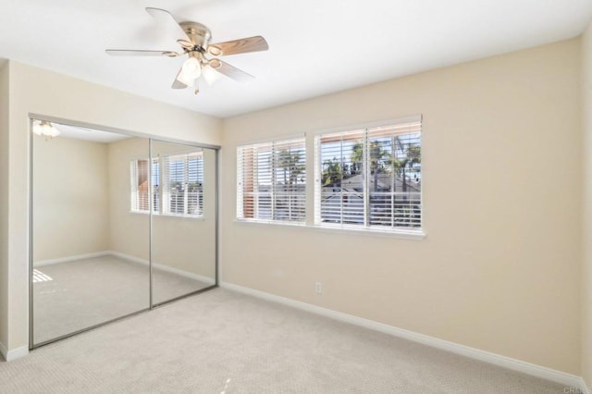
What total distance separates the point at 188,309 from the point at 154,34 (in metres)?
2.92

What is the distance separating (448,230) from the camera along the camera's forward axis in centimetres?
257

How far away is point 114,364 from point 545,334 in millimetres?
3415

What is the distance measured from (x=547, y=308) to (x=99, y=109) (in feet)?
14.5

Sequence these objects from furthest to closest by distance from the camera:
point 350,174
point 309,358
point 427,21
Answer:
point 350,174
point 309,358
point 427,21

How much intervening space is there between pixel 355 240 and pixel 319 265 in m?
0.57

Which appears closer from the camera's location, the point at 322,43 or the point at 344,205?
the point at 322,43

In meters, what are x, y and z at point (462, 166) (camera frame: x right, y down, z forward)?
(1.46, -0.27, 2.51)

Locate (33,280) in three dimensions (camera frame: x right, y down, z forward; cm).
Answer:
(-239, 76, 261)

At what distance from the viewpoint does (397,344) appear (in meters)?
2.67

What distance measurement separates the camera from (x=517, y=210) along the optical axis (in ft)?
7.46

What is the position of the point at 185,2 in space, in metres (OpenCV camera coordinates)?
(-0.66, -1.17, 1.71)

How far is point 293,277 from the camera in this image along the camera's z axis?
140 inches

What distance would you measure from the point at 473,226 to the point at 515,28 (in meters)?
1.50

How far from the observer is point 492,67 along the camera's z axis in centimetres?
237

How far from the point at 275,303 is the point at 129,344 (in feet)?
5.32

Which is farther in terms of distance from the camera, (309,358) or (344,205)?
(344,205)

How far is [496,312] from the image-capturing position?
235 cm

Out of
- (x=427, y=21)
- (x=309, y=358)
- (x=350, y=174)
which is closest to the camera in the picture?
(x=427, y=21)

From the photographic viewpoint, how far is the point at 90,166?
3.12 metres

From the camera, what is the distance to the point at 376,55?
93.4 inches

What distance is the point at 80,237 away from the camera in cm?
309

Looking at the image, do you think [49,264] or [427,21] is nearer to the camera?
[427,21]
